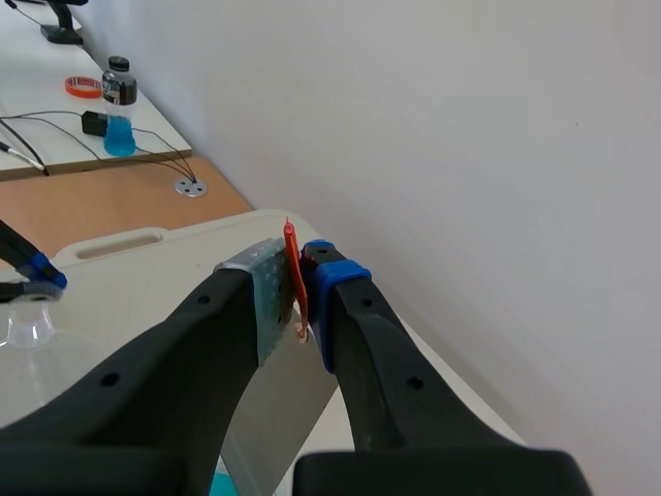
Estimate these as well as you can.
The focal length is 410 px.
<question>Please report the distance between the lens and the spot at pixel (x=341, y=123). Use cm.</question>
<answer>73.1 cm</answer>
<question>Seen from the camera, which is farther off, the spot at pixel (x=425, y=233) or the spot at pixel (x=147, y=91)?</question>
<answer>The spot at pixel (x=147, y=91)</answer>
<question>Is the spot at pixel (x=563, y=153) at a shallower depth than the spot at pixel (x=366, y=305)? Return a boolean.</question>
<answer>False</answer>
<question>Would the spot at pixel (x=544, y=107) be more than 30 cm from the camera in this shot? Return a boolean.</question>
<answer>True</answer>
<question>Tell me how far into the scene the spot at pixel (x=639, y=438) sits, measured from the camera. Use cm.</question>
<answer>51.7 cm</answer>
<question>distance from the spot at pixel (x=639, y=438) to the spot at pixel (x=366, y=305)? Use cm.</question>
<answer>61.9 cm</answer>
